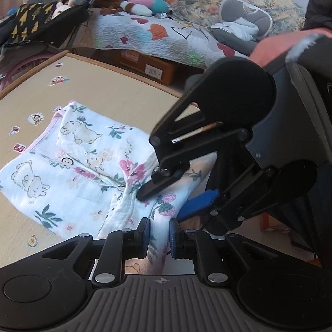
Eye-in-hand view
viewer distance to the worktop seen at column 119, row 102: 29 cm
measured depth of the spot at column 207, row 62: 82 cm
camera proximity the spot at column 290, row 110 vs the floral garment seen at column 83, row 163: the spot at column 290, row 110
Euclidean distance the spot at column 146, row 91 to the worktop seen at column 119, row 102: 6 cm
